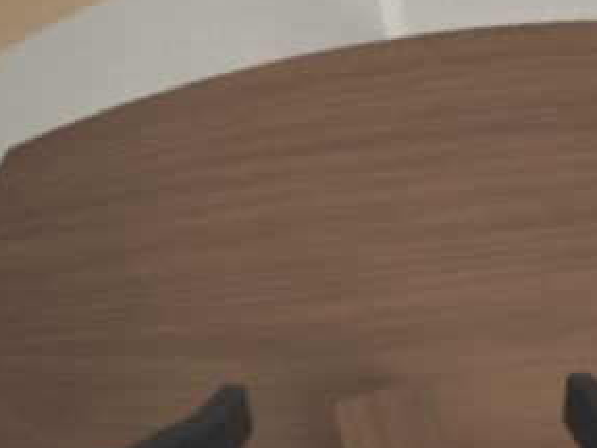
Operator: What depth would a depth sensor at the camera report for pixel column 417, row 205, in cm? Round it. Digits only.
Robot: 23
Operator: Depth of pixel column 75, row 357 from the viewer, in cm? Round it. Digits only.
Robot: 24
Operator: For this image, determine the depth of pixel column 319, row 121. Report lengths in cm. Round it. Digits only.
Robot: 30
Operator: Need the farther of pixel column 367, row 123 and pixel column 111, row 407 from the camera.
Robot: pixel column 367, row 123
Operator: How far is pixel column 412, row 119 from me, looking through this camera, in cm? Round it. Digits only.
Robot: 27
